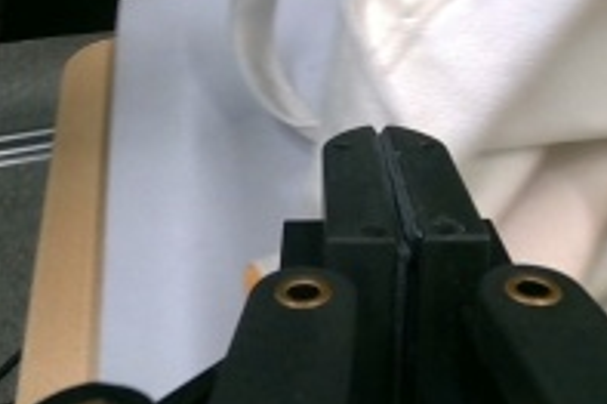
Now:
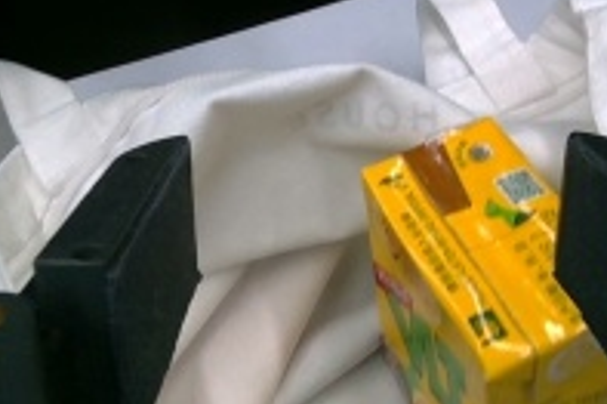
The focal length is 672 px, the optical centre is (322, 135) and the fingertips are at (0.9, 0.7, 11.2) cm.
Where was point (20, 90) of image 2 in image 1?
out of view
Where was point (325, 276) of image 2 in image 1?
out of view
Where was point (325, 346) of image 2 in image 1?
out of view
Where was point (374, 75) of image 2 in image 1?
out of view
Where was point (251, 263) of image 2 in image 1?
[557, 146]
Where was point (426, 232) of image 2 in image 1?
out of view
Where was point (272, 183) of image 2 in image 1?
out of view
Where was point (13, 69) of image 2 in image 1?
out of view
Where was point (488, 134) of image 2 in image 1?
out of view
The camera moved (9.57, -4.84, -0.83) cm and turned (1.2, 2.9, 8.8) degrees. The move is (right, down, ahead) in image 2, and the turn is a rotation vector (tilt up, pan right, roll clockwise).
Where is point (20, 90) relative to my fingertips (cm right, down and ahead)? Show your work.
Match in image 1: out of view, so can't triangulate
Depth ≈ 22.7 cm
Right of the camera = (x − centre x) × depth / focal length = (20 − 322) × 22.7 / 672 = -10.2 cm
Down from the camera = (y − centre y) × depth / focal length = (90 − 135) × 22.7 / 672 = -1.5 cm
Offset = (right, down, depth) − fingertips = (-10.2, -1.5, 22.7) − (0.9, 0.7, 11.2) = (-11.1, -2.2, 11.5) cm
Between the fingers? no
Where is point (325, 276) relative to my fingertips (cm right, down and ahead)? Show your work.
Match in image 1: out of view, so can't triangulate
Depth ≈ 24.6 cm
Right of the camera = (x − centre x) × depth / focal length = (325 − 322) × 24.6 / 672 = 0.1 cm
Down from the camera = (y − centre y) × depth / focal length = (276 − 135) × 24.6 / 672 = 5.2 cm
Offset = (right, down, depth) − fingertips = (0.1, 5.2, 24.6) − (0.9, 0.7, 11.2) = (-0.8, 4.5, 13.4) cm
Between the fingers? no
